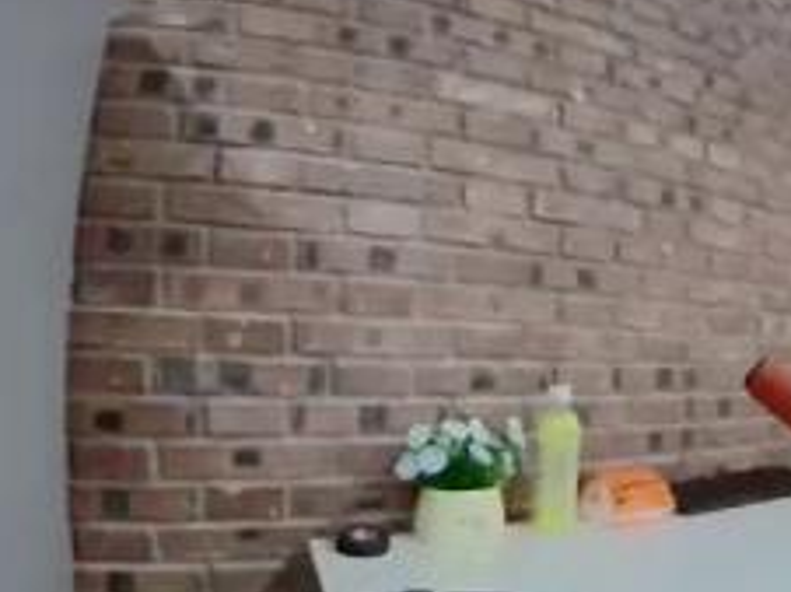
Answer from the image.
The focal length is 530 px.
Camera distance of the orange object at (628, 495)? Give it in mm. 793
